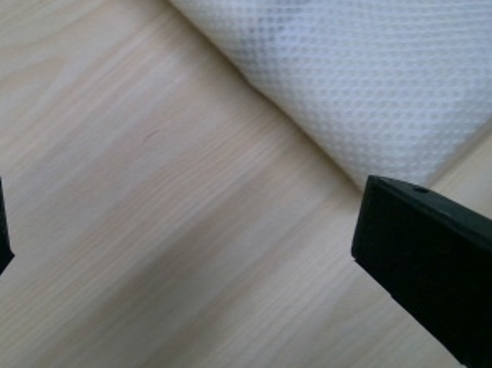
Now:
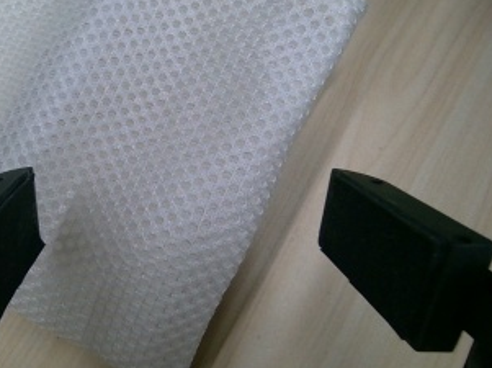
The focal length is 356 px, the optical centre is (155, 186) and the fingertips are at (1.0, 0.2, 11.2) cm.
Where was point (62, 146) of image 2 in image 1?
[343, 0]
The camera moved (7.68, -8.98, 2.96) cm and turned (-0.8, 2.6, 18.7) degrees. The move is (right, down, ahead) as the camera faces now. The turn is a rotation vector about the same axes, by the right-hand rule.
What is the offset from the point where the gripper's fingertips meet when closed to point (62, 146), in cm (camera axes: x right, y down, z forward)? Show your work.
Same point in image 1: (343, 0)
Lens distortion: small
Corrected for the turn = (343, 0) rotated by (0.8, -2.6, -18.7) degrees = (256, -50)
Shift in y = -50 − 146 = -196 px
Pixels from centre = -50 − 186 = -236 px
Depth = (focal length × move down − pixels from centre × move ahead) ÷ shift = (356 × (-8.98) − (-236) × 2.96) ÷ (-196) = (-3196.88 − (-698.56)) ÷ (-196) = -2498.32 ÷ (-196) = 12.7 cm
Right of the camera = (x − centre x) × depth ÷ focal length = (62 − 155) × 12.7 ÷ 356 = -3.3 cm
Down from the camera = (y − centre y) × depth ÷ focal length = (146 − 186) × 12.7 ÷ 356 = -1.4 cm
From the fingertips = (right, down, depth) − fingertips = (-3.3, -1.4, 12.7) − (1.0, 0.2, 11.2) = (-4.3, -1.6, 1.5) cm
Between the fingers? no
